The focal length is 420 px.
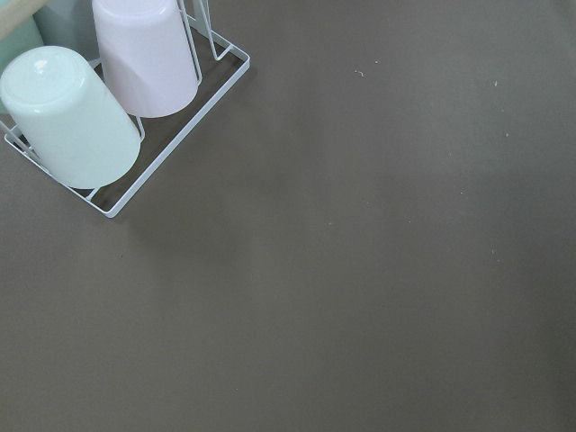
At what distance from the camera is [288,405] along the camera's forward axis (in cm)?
36.5

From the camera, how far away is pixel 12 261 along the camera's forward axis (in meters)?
0.376

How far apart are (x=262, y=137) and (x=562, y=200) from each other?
334 millimetres

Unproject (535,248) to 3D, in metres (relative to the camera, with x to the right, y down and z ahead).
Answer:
(0.257, 0.032, 0.436)

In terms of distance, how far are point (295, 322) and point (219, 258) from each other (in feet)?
0.306

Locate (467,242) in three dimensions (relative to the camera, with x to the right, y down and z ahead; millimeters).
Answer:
(184, 25, 429)

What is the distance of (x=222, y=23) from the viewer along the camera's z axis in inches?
18.86

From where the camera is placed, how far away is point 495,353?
0.398 meters

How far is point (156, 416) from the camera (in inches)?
13.83

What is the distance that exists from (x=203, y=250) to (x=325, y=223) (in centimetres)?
12.2

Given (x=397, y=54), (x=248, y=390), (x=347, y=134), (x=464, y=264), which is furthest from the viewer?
(x=397, y=54)

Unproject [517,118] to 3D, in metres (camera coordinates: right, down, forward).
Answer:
(0.265, -0.116, 0.484)

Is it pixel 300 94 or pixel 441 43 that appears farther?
pixel 441 43

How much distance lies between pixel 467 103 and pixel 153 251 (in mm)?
382

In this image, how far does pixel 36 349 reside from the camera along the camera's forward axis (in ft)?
1.170

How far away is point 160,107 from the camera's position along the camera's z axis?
1.100ft

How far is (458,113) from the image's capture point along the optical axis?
47.7cm

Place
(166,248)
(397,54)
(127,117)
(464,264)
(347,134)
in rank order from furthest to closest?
(397,54)
(347,134)
(464,264)
(166,248)
(127,117)

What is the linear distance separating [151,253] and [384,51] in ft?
1.139

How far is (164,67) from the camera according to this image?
1.026 ft

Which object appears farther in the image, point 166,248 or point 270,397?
point 166,248

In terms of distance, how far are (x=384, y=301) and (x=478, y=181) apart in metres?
0.173

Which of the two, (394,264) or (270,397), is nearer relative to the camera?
(270,397)
